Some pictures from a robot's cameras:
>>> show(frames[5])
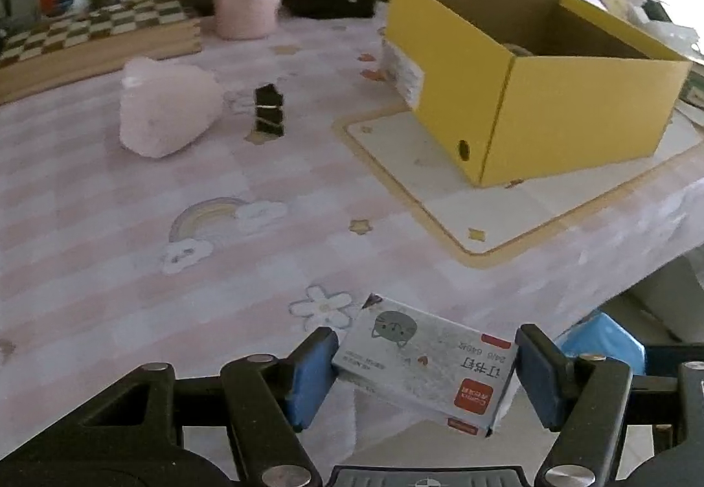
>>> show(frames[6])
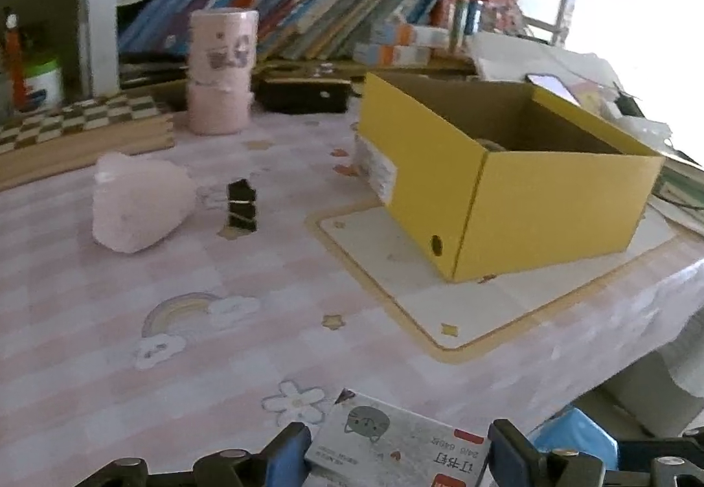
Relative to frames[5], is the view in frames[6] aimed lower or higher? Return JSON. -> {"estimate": "higher"}
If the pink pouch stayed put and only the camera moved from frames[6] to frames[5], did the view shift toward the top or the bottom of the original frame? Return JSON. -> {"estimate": "the bottom"}
